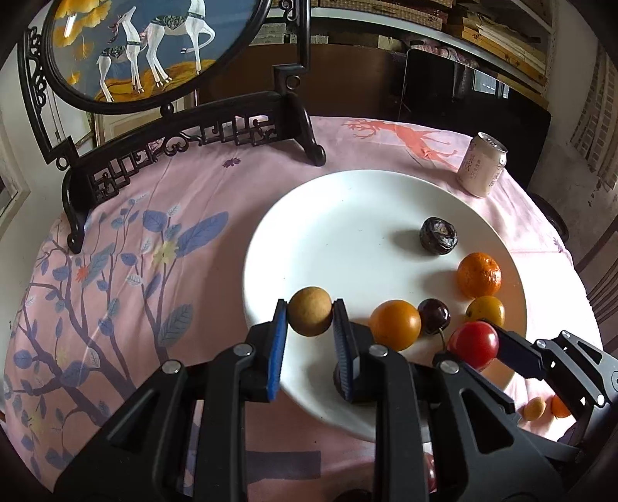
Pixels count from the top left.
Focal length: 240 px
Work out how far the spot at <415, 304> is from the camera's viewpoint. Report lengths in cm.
18.3 centimetres
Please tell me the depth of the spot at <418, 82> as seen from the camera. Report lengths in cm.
214.0 centimetres
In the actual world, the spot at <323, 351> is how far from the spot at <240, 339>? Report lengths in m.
0.061 metres
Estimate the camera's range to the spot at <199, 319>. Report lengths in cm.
16.7 centimetres
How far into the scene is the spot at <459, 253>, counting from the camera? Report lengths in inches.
8.5 inches
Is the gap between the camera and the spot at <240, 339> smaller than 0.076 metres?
No
